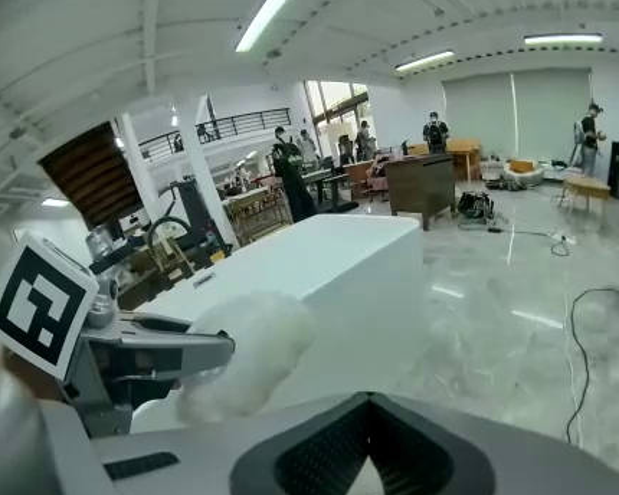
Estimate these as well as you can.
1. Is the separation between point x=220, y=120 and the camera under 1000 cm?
yes
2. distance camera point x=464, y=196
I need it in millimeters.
2067 mm
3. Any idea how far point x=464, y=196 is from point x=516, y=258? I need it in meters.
1.171 m
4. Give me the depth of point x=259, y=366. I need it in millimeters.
176 mm
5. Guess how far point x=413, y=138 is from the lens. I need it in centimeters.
522.4 cm
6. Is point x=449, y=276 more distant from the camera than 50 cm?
yes
